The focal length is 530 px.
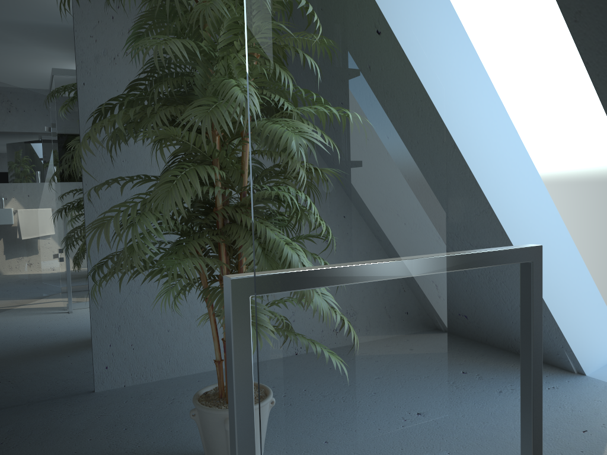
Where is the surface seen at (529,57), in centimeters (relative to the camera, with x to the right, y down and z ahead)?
(36, -27, 83)

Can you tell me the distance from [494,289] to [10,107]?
242cm

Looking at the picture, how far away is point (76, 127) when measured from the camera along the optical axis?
102 inches

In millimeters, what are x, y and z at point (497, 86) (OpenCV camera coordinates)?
(293, -213, 796)

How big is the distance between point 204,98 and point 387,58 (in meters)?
0.87

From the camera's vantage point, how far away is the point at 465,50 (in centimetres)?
76

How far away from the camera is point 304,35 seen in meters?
0.64

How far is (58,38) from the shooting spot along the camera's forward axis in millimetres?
2528

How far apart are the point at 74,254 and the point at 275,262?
2.25 metres

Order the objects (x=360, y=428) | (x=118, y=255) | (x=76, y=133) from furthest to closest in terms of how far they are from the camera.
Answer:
(x=76, y=133) → (x=118, y=255) → (x=360, y=428)

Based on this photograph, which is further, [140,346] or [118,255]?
[140,346]

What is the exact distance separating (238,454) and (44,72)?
2.36 metres

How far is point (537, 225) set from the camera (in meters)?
0.85

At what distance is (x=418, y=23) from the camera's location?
72cm

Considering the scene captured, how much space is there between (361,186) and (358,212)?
0.04 m

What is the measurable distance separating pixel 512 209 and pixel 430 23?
31 cm

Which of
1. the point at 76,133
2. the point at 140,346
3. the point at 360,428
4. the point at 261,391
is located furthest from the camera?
the point at 140,346

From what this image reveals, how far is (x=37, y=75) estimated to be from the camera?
8.18 feet

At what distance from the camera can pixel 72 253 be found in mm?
2598

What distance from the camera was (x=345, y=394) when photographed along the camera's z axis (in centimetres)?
69

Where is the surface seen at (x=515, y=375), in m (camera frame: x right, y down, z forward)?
(0.34, 0.24, 0.84)

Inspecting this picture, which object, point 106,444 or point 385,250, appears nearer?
point 385,250

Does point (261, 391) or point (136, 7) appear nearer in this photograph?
point (261, 391)
